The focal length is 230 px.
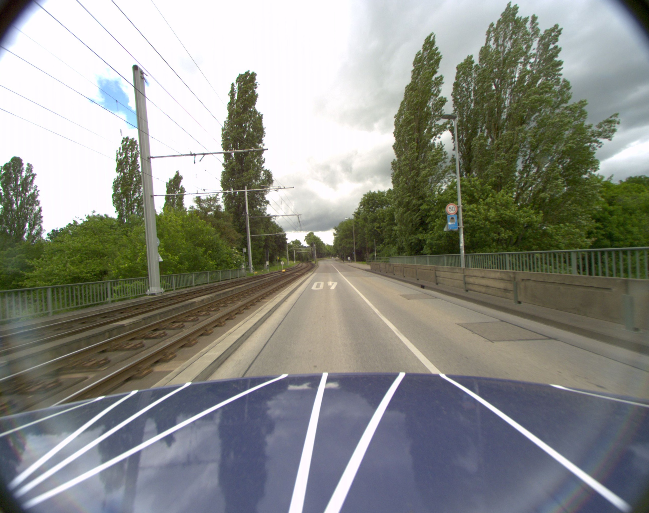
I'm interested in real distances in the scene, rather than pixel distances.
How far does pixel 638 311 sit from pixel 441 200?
22.3 metres

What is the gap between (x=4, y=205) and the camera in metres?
40.0

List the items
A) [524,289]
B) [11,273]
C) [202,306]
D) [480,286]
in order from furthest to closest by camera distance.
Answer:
[11,273], [202,306], [480,286], [524,289]

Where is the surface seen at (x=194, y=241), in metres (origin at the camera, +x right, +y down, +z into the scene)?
(-11.34, -1.50, 19.71)

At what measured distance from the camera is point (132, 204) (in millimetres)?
36337

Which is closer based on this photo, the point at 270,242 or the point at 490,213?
the point at 490,213

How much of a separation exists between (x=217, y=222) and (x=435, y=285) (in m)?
24.9

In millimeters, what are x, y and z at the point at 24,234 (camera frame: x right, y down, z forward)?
(-54659, -4504, 41400)

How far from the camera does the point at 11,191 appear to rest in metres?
41.6

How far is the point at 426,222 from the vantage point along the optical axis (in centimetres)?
2743

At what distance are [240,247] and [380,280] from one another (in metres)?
19.7

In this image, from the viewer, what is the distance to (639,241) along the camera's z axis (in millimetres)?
25741

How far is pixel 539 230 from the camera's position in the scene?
21.7m

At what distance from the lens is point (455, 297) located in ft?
26.1

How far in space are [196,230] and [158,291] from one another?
8.87 metres

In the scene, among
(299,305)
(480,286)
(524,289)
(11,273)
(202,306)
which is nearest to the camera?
(524,289)

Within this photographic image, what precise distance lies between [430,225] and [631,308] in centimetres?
2326

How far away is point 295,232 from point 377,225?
14190 millimetres

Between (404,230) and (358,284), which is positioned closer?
(358,284)

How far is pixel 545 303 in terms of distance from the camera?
16.0ft

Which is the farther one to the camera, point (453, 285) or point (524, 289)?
point (453, 285)

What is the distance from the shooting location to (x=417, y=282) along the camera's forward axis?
39.2 feet

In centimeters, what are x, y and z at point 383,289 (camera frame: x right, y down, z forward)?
(297, 157, 1163)
